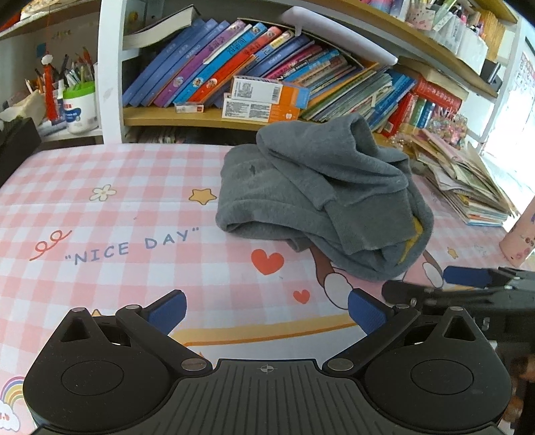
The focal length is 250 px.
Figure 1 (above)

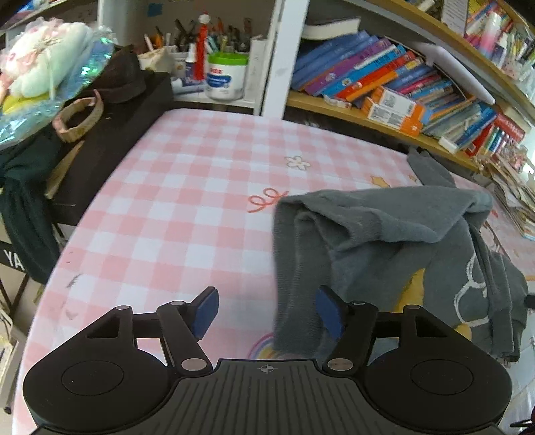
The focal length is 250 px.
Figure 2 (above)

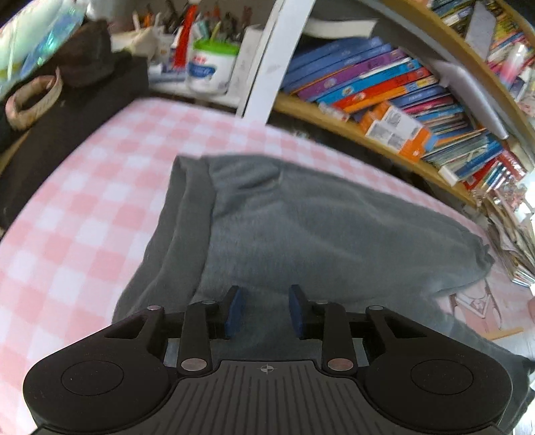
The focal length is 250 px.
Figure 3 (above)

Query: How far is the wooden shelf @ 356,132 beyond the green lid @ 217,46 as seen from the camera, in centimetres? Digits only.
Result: 7.3
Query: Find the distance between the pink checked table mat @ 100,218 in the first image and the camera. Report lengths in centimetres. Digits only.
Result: 24.8
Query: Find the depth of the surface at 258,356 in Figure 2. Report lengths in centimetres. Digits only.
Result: 17.1
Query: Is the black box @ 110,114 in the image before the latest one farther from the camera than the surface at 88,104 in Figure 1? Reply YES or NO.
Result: NO
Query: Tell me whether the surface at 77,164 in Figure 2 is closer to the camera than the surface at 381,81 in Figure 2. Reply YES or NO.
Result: YES
